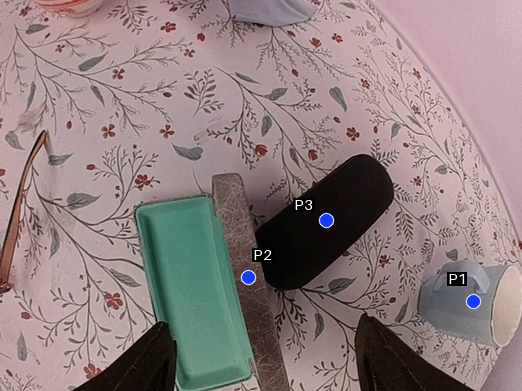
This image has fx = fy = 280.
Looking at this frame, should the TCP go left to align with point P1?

no

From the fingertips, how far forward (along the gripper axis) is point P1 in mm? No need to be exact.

69 mm

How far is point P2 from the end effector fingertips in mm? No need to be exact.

56 mm

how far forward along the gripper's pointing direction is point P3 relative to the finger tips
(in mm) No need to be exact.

129 mm

